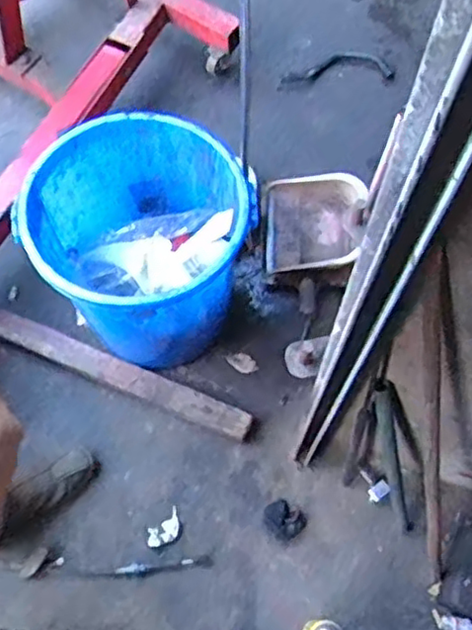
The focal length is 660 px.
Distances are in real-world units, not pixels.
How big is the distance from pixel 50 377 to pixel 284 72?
1047 mm

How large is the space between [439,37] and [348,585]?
3.963 ft

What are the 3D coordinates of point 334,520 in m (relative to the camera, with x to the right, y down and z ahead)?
(0.215, 0.446, 1.440)

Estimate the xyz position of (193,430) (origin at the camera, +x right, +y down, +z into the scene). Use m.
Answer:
(-0.095, 0.258, 1.492)

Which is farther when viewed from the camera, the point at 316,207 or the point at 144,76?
the point at 144,76

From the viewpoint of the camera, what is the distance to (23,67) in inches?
65.56

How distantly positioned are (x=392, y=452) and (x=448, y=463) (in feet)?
0.448

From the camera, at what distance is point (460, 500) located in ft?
4.918

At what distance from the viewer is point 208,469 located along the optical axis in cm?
147.6

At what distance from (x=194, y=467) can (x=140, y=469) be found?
0.116 metres

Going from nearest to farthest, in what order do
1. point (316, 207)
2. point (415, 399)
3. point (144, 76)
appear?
point (415, 399) → point (316, 207) → point (144, 76)

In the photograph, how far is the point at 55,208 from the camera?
4.394 ft

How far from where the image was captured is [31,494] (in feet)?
4.658

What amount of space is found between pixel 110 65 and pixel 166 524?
1.103 meters

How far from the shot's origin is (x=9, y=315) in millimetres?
1601

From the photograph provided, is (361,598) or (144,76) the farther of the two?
(144,76)

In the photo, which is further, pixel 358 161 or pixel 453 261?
pixel 358 161

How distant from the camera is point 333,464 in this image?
57.95 inches

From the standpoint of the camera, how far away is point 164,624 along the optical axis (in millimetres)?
1363

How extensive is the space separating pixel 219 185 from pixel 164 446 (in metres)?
0.584

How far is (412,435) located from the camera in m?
1.138

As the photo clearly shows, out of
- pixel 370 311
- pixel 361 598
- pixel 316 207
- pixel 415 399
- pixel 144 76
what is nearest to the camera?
pixel 370 311

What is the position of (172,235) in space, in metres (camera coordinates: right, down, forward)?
(-0.135, -0.170, 1.430)
